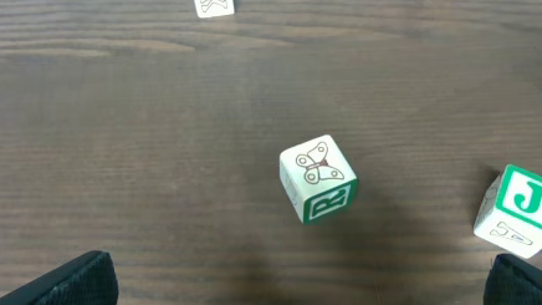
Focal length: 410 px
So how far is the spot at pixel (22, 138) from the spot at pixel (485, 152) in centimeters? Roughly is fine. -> 29
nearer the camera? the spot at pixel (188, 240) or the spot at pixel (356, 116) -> spot at pixel (188, 240)
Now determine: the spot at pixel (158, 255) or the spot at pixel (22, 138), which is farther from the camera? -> spot at pixel (22, 138)
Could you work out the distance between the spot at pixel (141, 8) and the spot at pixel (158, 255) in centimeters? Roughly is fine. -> 21
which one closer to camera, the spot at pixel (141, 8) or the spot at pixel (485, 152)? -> spot at pixel (485, 152)
